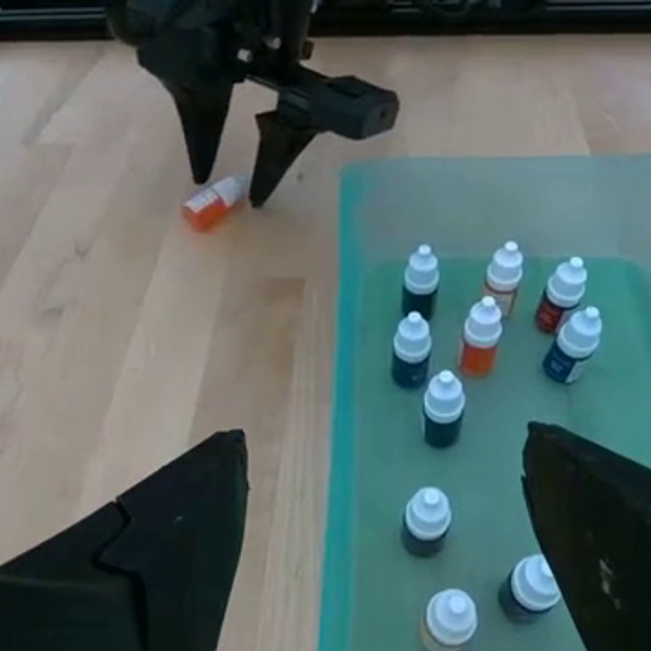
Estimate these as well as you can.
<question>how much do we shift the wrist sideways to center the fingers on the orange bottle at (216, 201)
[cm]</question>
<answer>Just about 8.2 cm left.</answer>
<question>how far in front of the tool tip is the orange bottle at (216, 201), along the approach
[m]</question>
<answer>0.297 m.</answer>
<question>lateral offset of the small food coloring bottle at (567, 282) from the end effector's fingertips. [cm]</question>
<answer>10.9 cm right or so.</answer>
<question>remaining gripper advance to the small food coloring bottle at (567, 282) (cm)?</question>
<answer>19.0 cm or so.</answer>
